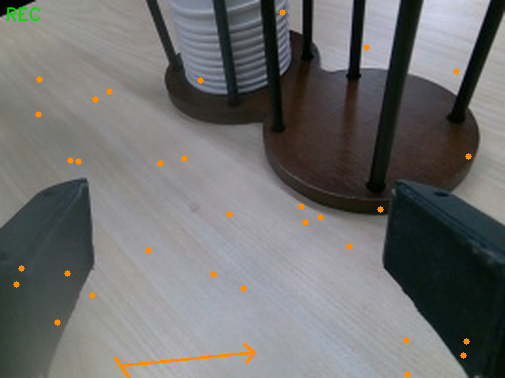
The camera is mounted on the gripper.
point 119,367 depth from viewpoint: 16cm
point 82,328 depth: 17cm
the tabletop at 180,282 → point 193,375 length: 4cm
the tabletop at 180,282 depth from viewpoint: 19cm
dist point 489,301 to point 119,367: 14cm
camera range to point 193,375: 16cm
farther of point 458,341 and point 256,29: Point 256,29
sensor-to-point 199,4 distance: 22cm
